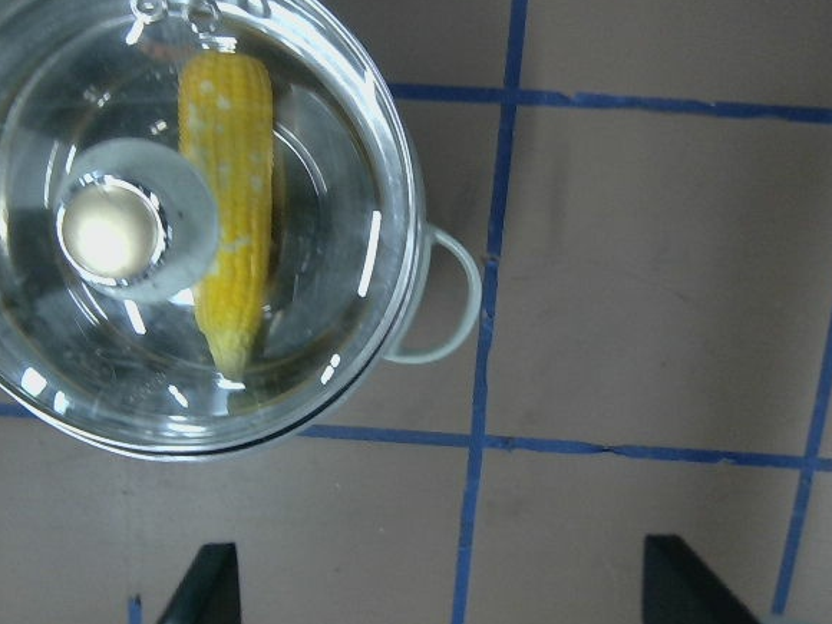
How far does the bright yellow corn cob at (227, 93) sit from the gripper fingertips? 26.6 centimeters
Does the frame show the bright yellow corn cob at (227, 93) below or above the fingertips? above
